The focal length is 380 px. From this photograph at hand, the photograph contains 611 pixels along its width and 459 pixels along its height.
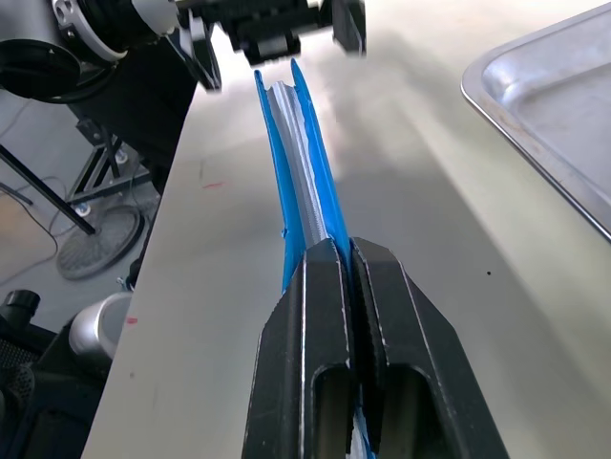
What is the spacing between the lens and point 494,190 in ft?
0.613

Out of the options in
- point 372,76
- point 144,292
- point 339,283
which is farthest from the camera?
point 372,76

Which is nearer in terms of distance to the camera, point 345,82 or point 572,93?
point 572,93

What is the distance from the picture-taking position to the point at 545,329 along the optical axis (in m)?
0.136

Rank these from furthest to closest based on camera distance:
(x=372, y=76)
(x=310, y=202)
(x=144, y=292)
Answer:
(x=372, y=76)
(x=144, y=292)
(x=310, y=202)

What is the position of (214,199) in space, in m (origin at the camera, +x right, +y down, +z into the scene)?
(-0.065, -0.018, 0.268)

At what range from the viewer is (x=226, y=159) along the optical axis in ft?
0.988

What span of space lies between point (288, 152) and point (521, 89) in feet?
0.557

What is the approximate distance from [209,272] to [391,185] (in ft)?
0.385

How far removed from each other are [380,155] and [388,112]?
49mm

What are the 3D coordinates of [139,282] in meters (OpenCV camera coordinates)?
(-0.104, 0.036, 0.234)

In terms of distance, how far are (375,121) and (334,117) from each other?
36 mm

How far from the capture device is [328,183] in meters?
0.118

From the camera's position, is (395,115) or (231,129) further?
(231,129)

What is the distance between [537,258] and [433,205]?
55 millimetres

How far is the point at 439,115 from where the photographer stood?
0.803ft

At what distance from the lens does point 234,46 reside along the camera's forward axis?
0.237 m

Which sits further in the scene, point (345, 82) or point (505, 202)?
point (345, 82)

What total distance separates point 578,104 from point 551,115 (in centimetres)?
1.6

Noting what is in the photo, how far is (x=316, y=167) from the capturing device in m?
0.129

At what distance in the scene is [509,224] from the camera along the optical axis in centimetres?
17.1

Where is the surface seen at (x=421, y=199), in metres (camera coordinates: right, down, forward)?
(0.062, -0.014, 0.199)

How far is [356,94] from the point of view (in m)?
0.299
